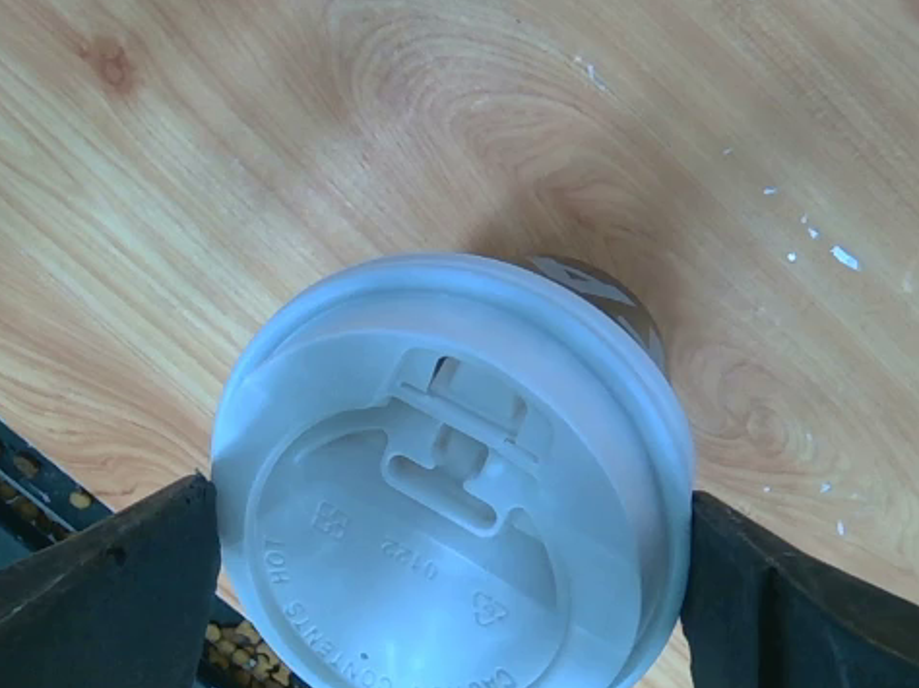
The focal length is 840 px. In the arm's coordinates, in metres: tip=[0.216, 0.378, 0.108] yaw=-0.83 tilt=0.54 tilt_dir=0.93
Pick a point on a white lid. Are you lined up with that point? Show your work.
White lid: at (454, 437)
Spot straight below the gripper: (445, 499)
Gap right in the image ≈ 0.004 m
Gap up in the image ≈ 0.018 m
Image right, in the arm's axes = (cos(yaw), sin(yaw)) = (cos(-0.83), sin(-0.83)) = (0.675, -0.738)
Image up, in the arm's axes = (-sin(yaw), cos(yaw)) = (0.738, 0.675)
Move = gap right * image right + gap up * image up = 0.004 * (0.675, -0.738) + 0.018 * (0.738, 0.675) = (0.016, 0.009) m
Target = tip + move = (0.216, 0.378) + (0.016, 0.009) = (0.232, 0.387) m
Distance to move = sqrt(0.016^2 + 0.009^2) = 0.018 m
Lined up (within 0.02 m)? 0.018 < 0.02, so yes
